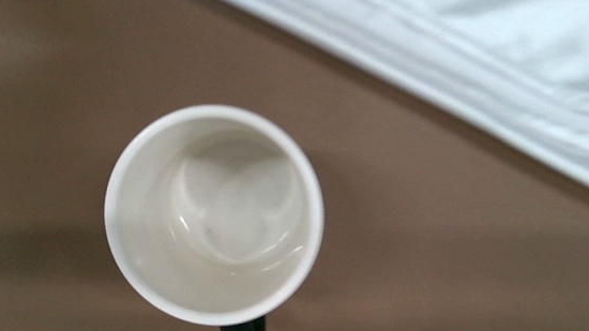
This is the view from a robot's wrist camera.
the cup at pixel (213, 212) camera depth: 9.8 in
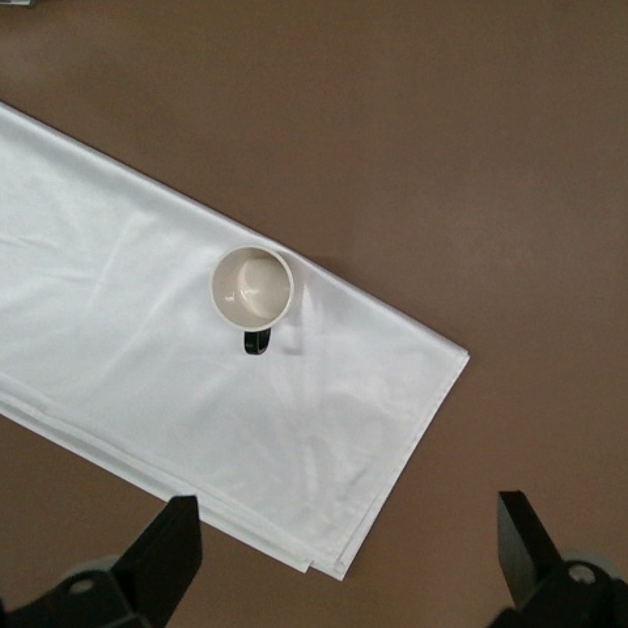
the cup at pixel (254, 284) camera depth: 24.8 in
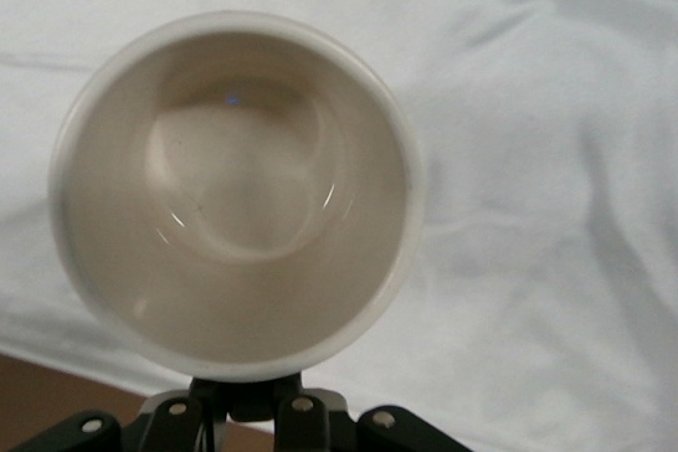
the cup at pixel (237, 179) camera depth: 7.9 in
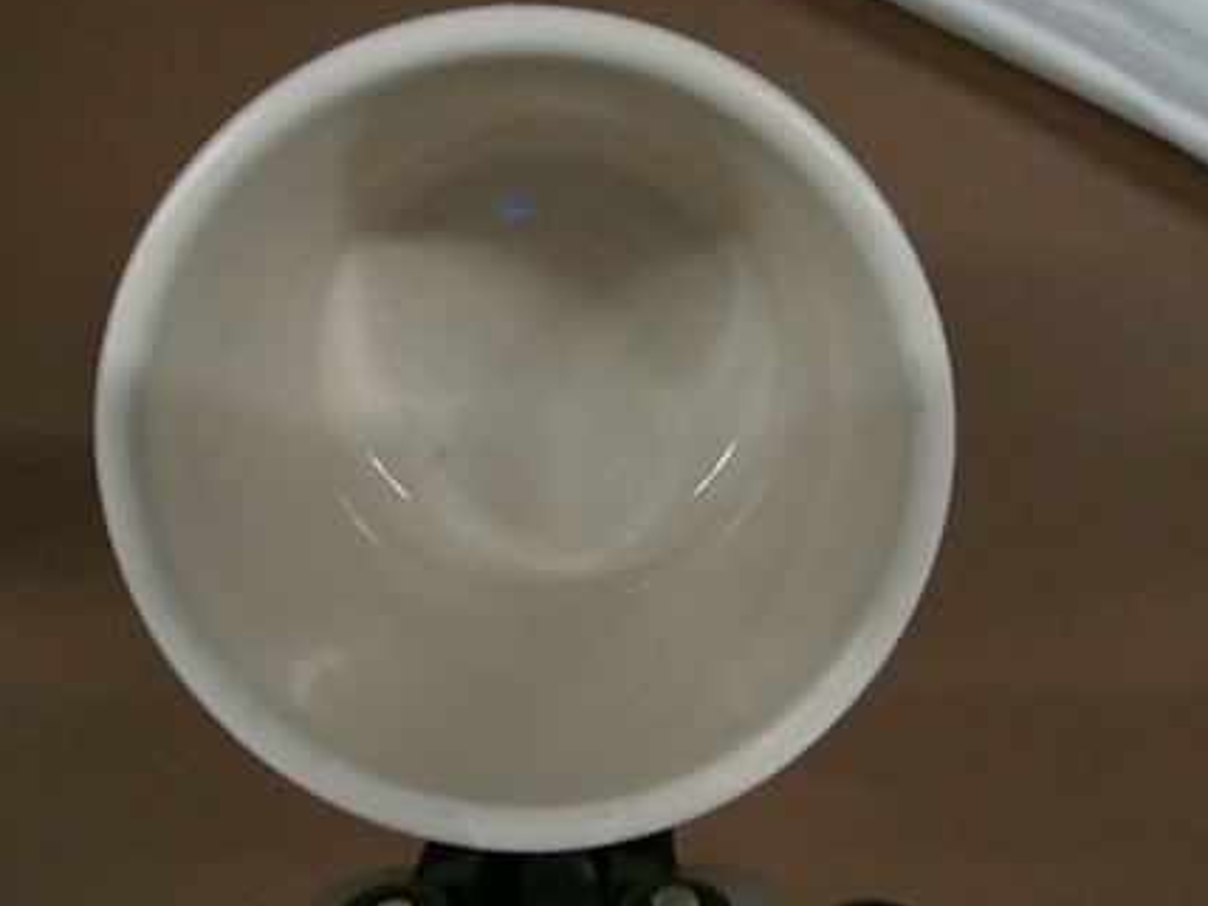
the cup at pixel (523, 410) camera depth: 8.0 in
